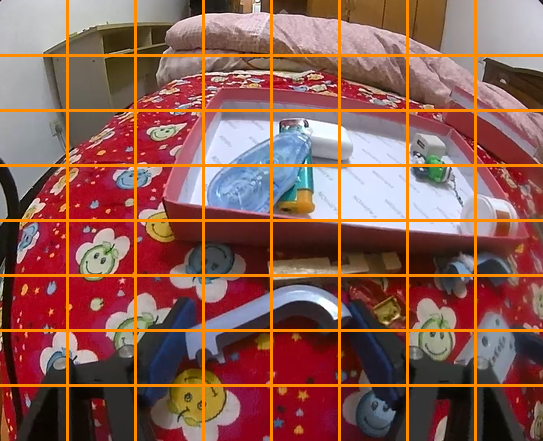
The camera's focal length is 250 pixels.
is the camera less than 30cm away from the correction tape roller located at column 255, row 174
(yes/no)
yes
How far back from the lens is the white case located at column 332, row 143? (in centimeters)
19.0cm
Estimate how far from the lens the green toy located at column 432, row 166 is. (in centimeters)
19.3cm
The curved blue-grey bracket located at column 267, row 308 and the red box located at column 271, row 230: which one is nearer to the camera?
the curved blue-grey bracket
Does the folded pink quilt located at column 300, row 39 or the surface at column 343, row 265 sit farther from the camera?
the folded pink quilt located at column 300, row 39
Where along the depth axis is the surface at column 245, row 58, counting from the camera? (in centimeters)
61.5cm
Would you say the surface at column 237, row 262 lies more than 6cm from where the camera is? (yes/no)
yes
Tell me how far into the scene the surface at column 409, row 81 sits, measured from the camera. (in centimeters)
59.3cm
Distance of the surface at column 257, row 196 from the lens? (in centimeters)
14.6cm
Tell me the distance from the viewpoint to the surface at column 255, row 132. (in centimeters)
22.4cm
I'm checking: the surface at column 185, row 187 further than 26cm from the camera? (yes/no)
no
